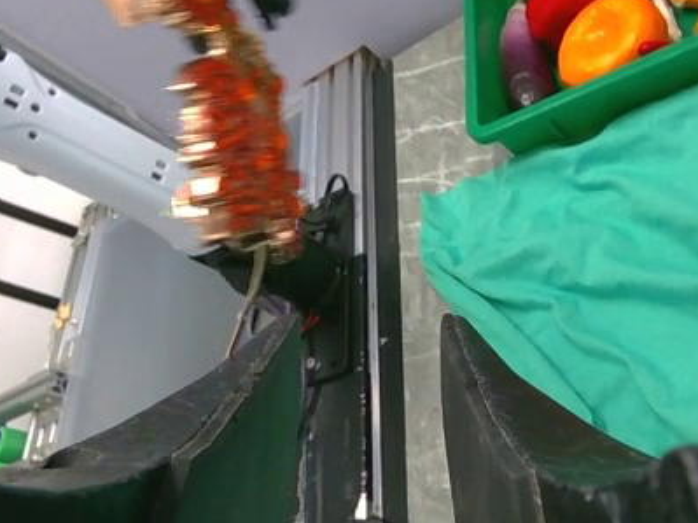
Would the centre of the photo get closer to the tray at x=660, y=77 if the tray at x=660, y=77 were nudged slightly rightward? no
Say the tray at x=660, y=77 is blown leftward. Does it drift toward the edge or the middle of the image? the middle
